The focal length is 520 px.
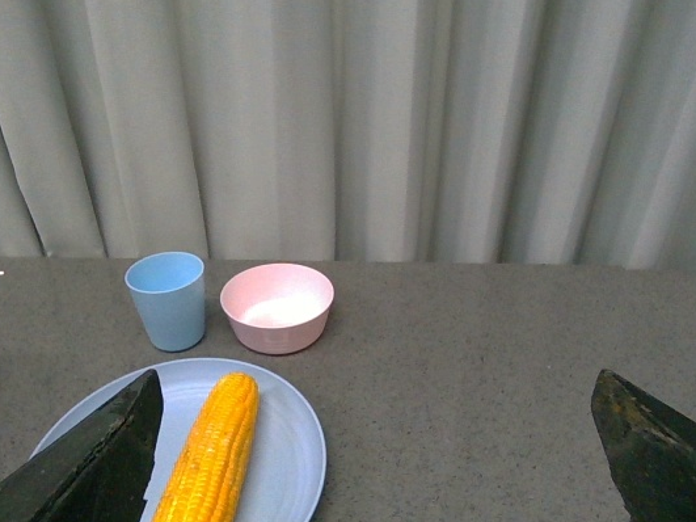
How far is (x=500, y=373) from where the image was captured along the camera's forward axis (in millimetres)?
513

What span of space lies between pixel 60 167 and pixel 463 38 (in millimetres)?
504

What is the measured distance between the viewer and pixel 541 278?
671 mm

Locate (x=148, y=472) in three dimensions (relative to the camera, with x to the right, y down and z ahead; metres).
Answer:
(-0.035, 0.038, 0.091)

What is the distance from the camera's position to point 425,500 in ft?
1.28

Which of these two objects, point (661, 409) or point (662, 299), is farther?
point (662, 299)

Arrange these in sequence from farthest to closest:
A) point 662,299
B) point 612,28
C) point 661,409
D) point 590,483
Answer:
point 662,299, point 612,28, point 590,483, point 661,409

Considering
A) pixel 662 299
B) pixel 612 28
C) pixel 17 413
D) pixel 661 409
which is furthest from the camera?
pixel 662 299

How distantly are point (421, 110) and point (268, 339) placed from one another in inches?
12.58

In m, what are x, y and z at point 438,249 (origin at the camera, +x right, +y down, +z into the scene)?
(0.125, -0.015, 0.735)

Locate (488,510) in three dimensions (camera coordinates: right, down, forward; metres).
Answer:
(0.103, 0.184, 0.384)

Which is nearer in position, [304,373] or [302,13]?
[304,373]

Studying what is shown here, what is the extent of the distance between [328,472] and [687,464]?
36.5 centimetres

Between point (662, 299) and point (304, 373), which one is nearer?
point (304, 373)

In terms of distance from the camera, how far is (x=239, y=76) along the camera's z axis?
586 mm

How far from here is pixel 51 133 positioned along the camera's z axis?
600 mm

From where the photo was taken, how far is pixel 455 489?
40.0 centimetres

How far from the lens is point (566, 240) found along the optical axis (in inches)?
27.68

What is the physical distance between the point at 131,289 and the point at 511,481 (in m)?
0.37

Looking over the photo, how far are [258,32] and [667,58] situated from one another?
458 mm

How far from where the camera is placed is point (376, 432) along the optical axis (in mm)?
448

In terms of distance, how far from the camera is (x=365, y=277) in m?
0.67

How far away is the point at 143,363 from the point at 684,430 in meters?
0.52
